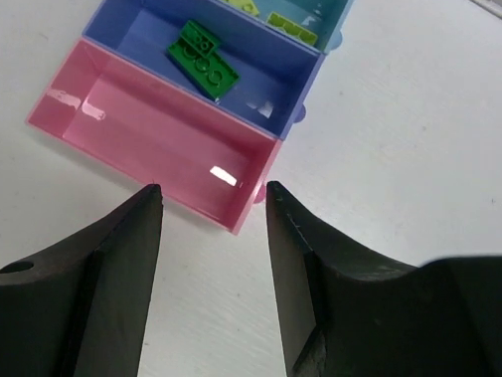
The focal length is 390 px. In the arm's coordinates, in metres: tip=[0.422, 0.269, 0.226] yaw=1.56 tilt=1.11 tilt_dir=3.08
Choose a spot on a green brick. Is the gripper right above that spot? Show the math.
Green brick: pixel (211, 73)
Spot straight below the gripper: (202, 212)
Offset right in the picture ≈ 0.009 m
Offset up in the picture ≈ 0.122 m
Picture right, in the arm's axes = (cos(yaw), sin(yaw)) = (cos(1.56), sin(1.56)) = (0.011, 1.000)
Picture up, in the arm's axes = (-sin(yaw), cos(yaw)) = (-1.000, 0.011)
Move = offset right × picture right + offset up × picture up = 0.009 × (0.011, 1.000) + 0.122 × (-1.000, 0.011) = (-0.122, 0.010) m
New position = tip + move = (0.422, 0.269) + (-0.122, 0.010) = (0.300, 0.279) m
Length of the move = √((-0.122)² + 0.010²) = 0.122 m
Lined up (within 0.02 m)? 0.122 ≥ 0.02, so no
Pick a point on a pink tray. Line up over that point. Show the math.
Pink tray: pixel (102, 105)
Spot straight below the gripper: (202, 212)
Offset right in the picture ≈ -0.086 m
Offset up in the picture ≈ 0.095 m
Picture right, in the arm's axes = (cos(yaw), sin(yaw)) = (cos(1.56), sin(1.56)) = (0.011, 1.000)
Picture up, in the arm's axes = (-sin(yaw), cos(yaw)) = (-1.000, 0.011)
Move = offset right × picture right + offset up × picture up = -0.086 × (0.011, 1.000) + 0.095 × (-1.000, 0.011) = (-0.096, -0.085) m
New position = tip + move = (0.422, 0.269) + (-0.096, -0.085) = (0.326, 0.184) m
Length of the move = √((-0.096)² + (-0.085)²) = 0.128 m
Lined up before the move (within 0.02 m)? 0.128 ≥ 0.02, so no
